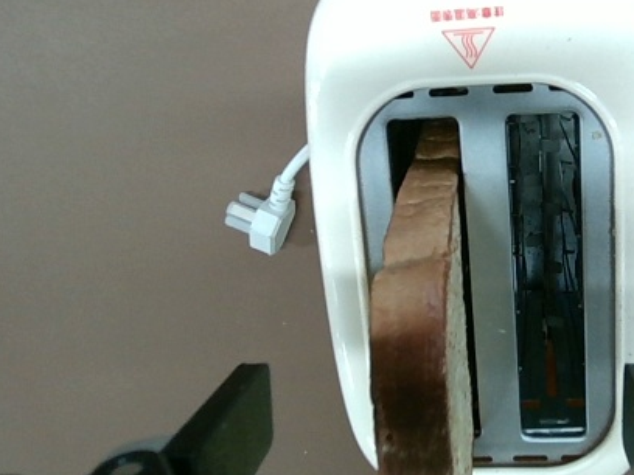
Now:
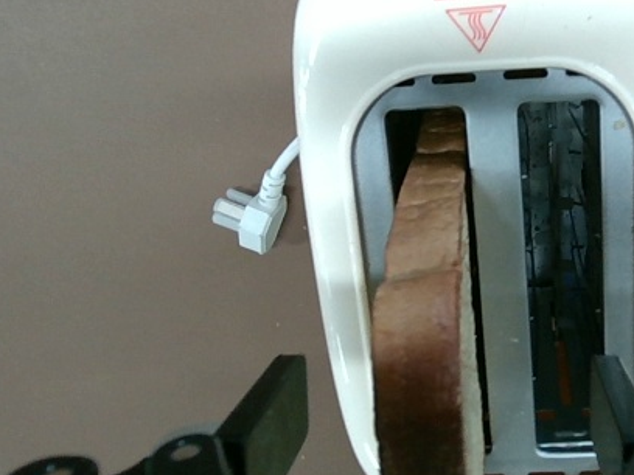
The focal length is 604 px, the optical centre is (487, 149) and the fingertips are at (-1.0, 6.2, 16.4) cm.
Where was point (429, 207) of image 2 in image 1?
[424, 205]
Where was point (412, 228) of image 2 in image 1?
[408, 224]
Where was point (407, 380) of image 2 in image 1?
[399, 351]
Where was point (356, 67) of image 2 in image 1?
[362, 80]
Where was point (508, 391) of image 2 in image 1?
[496, 380]
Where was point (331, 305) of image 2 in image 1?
[336, 295]
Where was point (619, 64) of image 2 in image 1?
[596, 80]
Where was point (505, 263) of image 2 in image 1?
[494, 260]
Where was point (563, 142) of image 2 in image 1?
[553, 152]
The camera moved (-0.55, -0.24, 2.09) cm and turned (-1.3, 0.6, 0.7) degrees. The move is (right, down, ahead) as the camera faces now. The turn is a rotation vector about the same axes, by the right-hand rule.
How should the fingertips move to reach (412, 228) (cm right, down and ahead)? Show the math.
Match in image 1: (408, 224)
Lens distortion: small
Without the rotation = (408, 224) rotated by (1.3, -0.6, -0.7) degrees = (403, 211)
Shift in y = 211 - 228 = -17 px
Pixels from centre = 211 - 149 = 62 px
Depth = (focal length × move down - pixels from centre × move ahead) / shift = (604 × (-0.24) - 62 × 2.09) / (-17) = (-144.96 - 129.58) / (-17) = -274.54 / (-17) = 16.1 cm
Right of the camera = (x - centre x) × depth / focal length = (412 - 487) × 16.1 / 604 = -2.0 cm
Down from the camera = (y - centre y) × depth / focal length = (228 - 149) × 16.1 / 604 = 2.1 cm
Offset = (right, down, depth) - fingertips = (-2.0, 2.1, 16.1) - (-1.0, 6.2, 16.4) = (-1.0, -4.1, -0.3) cm
Between the fingers? no
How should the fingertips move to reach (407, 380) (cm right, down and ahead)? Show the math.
Match in image 1: (399, 351)
Lens distortion: small
Without the rotation = (399, 351) rotated by (1.3, -0.6, -0.7) degrees = (396, 337)
Shift in y = 337 - 380 = -43 px
Pixels from centre = 337 - 149 = 188 px
Depth = (focal length × move down - pixels from centre × move ahead) / shift = (604 × (-0.24) - 188 × 2.09) / (-43) = (-144.96 - 392.92) / (-43) = -537.88 / (-43) = 12.5 cm
Right of the camera = (x - centre x) × depth / focal length = (407 - 487) × 12.5 / 604 = -1.7 cm
Down from the camera = (y - centre y) × depth / focal length = (380 - 149) × 12.5 / 604 = 4.8 cm
Offset = (right, down, depth) - fingertips = (-1.7, 4.8, 12.5) - (-1.0, 6.2, 16.4) = (-0.7, -1.4, -3.9) cm
Between the fingers? maybe
